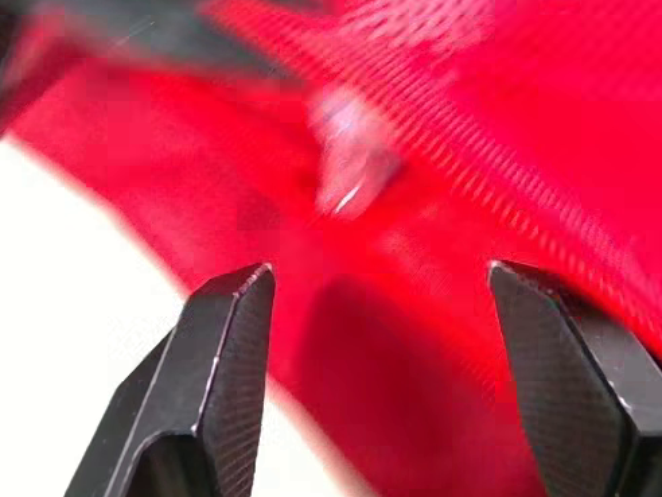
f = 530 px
Say the depth of the point at 14,348.
approximately 0.138 metres

Estimate the distance that separates the point at 31,340 and the point at 202,338.
approximately 0.094 metres

How far is the point at 128,241 from where the picture was taken?
approximately 0.142 metres

the camera and the point at 167,233 more than 0.27 metres apart?
nope

Camera distance of the point at 193,32?
approximately 0.094 metres

How far do you reckon the point at 369,245 is from the point at 128,241?
approximately 0.067 metres

What's the z-distance of the point at 202,338 from the camera?
approximately 0.068 metres

